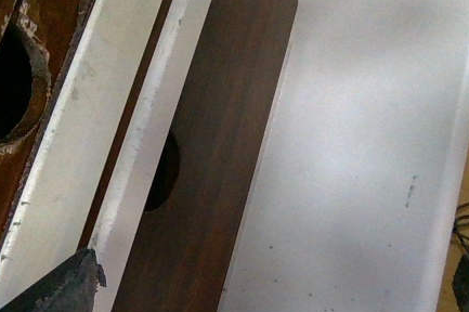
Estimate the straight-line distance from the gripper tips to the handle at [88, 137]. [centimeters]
approx. 8.6 cm

